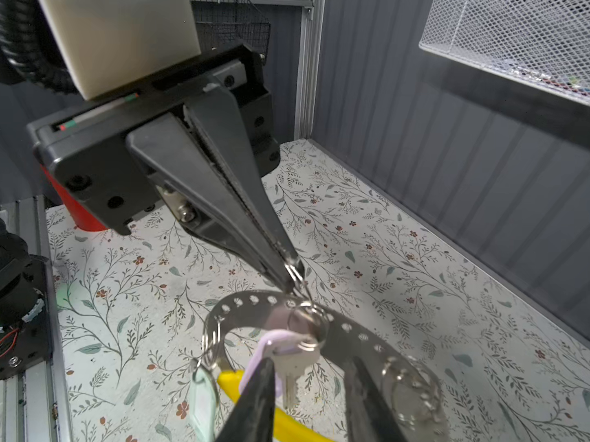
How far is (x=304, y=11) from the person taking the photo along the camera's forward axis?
0.762 meters

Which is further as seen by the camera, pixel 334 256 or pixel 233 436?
pixel 334 256

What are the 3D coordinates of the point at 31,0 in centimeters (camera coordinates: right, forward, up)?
(-9.5, 10.4, 7.5)

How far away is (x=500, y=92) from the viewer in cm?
47.6

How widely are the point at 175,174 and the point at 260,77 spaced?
73mm

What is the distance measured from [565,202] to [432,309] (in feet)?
0.950

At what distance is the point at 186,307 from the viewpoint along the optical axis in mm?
483

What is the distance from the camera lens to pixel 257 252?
0.107 meters

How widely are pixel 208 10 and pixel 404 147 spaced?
0.549 meters

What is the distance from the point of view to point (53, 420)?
14.56 inches

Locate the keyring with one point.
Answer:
[250, 303]

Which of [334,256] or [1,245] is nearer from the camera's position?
[1,245]

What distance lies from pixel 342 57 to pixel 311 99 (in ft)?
0.584

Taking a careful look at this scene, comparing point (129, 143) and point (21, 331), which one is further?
point (21, 331)

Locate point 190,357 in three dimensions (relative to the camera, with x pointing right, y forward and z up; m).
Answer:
(-0.156, 0.427, -0.192)

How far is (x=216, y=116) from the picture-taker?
114 mm

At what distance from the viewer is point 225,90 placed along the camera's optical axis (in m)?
0.118

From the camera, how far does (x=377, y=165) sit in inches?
30.68
